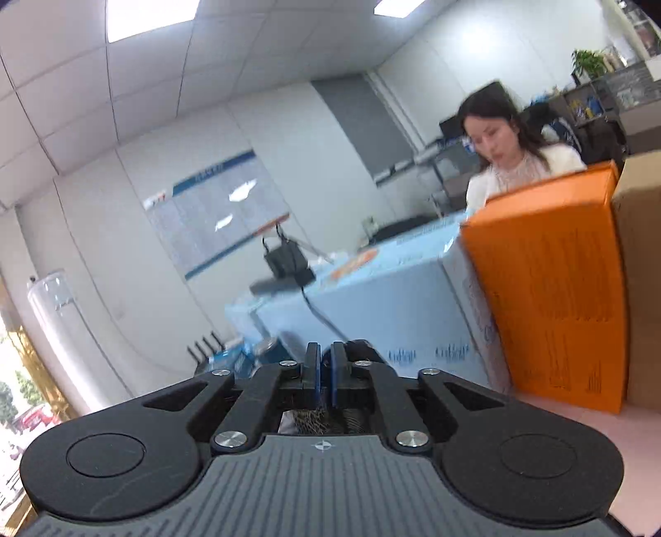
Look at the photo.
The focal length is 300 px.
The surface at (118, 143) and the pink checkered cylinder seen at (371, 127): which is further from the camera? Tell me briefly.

This photo doesn't show any pink checkered cylinder.

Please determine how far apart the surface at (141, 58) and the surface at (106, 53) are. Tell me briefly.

The surface at (141, 58) and the surface at (106, 53) sit about 0.31 meters from each other.

